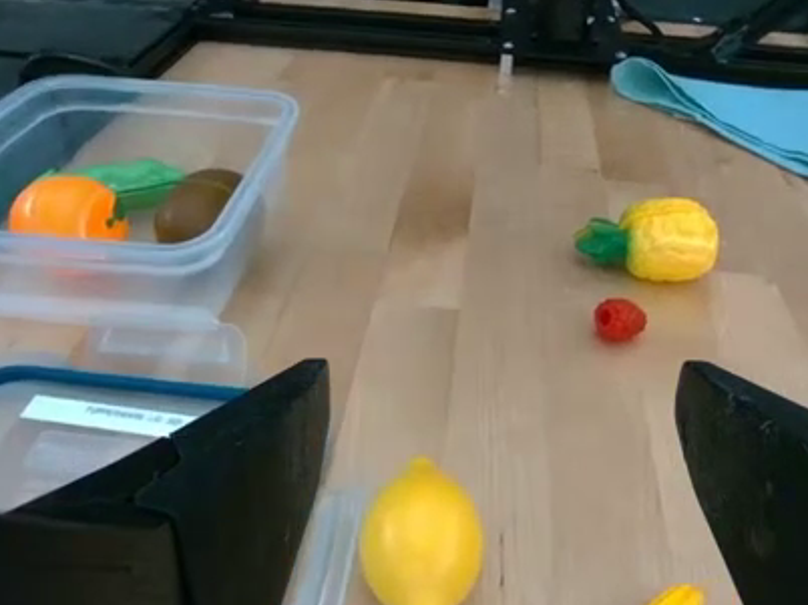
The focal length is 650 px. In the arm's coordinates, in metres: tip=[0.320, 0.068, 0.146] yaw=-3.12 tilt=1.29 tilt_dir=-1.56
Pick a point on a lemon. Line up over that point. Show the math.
Lemon: pixel (423, 527)
Where the gripper would land: below the image
Gap right in the image ≈ -0.014 m
Gap up in the image ≈ 0.044 m
Image right, in the arm's axes = (cos(yaw), sin(yaw)) = (cos(-3.12), sin(-3.12)) = (-1.000, -0.022)
Image up, in the arm's axes = (-sin(yaw), cos(yaw)) = (0.022, -1.000)
Move = gap right × image right + gap up × image up = -0.014 × (-1.000, -0.022) + 0.044 × (0.022, -1.000) = (0.015, -0.044) m
Goal = tip + move = (0.320, 0.068) + (0.015, -0.044) = (0.335, 0.024) m
Distance to move = √(0.015² + (-0.044)²) = 0.046 m
Lined up to begin with (within 0.02 m)? 0.046 ≥ 0.02, so no
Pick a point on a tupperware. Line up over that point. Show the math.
Tupperware: pixel (77, 121)
Where the gripper would land: below the image
Gap right in the image ≈ -0.240 m
Gap up in the image ≈ 0.307 m
Image right, in the arm's axes = (cos(yaw), sin(yaw)) = (cos(-3.12), sin(-3.12)) = (-1.000, -0.022)
Image up, in the arm's axes = (-sin(yaw), cos(yaw)) = (0.022, -1.000)
Move = gap right × image right + gap up × image up = -0.240 × (-1.000, -0.022) + 0.307 × (0.022, -1.000) = (0.247, -0.302) m
Goal = tip + move = (0.320, 0.068) + (0.247, -0.302) = (0.567, -0.234) m
Distance to move = √(0.247² + (-0.302)²) = 0.390 m
Lined up to begin with (within 0.02 m)? 0.390 ≥ 0.02, so no
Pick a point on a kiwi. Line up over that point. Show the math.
Kiwi: pixel (189, 210)
Where the gripper would land: below the image
Gap right in the image ≈ -0.141 m
Gap up in the image ≈ 0.216 m
Image right, in the arm's axes = (cos(yaw), sin(yaw)) = (cos(-3.12), sin(-3.12)) = (-1.000, -0.022)
Image up, in the arm's axes = (-sin(yaw), cos(yaw)) = (0.022, -1.000)
Move = gap right × image right + gap up × image up = -0.141 × (-1.000, -0.022) + 0.216 × (0.022, -1.000) = (0.146, -0.213) m
Goal = tip + move = (0.320, 0.068) + (0.146, -0.213) = (0.466, -0.145) m
Distance to move = √(0.146² + (-0.213)²) = 0.258 m
Lined up to begin with (within 0.02 m)? 0.258 ≥ 0.02, so no
